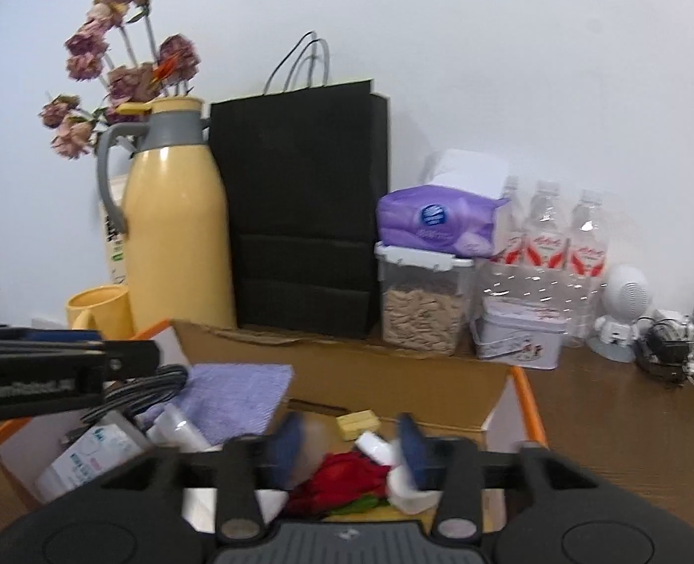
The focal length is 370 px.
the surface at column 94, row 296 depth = 0.439m
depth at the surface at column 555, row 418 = 0.304m
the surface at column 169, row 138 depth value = 0.367m
